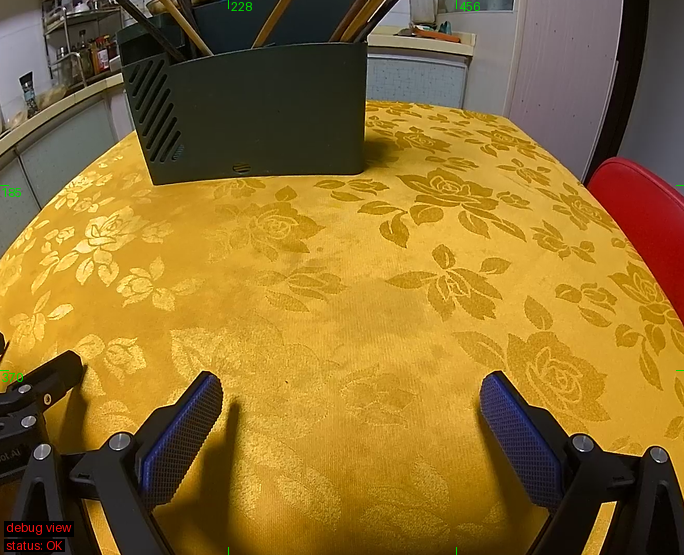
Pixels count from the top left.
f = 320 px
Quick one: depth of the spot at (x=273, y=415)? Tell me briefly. 0.12 m, roughly.
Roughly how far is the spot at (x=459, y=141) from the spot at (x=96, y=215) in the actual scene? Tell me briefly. Roughly 0.40 m in a straight line.
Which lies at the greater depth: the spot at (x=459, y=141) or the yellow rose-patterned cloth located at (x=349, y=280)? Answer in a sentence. The spot at (x=459, y=141) is the farther one.
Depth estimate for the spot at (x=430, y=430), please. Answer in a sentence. It's 0.11 m away.
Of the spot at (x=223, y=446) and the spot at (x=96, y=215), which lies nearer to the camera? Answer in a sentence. The spot at (x=223, y=446) is nearer the lens.
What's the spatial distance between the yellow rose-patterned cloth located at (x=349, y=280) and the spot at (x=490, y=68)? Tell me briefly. Looks like 0.81 m.
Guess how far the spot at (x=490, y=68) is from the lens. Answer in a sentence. I'd estimate 0.63 m.
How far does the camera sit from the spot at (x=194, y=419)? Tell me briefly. Maybe 0.08 m.
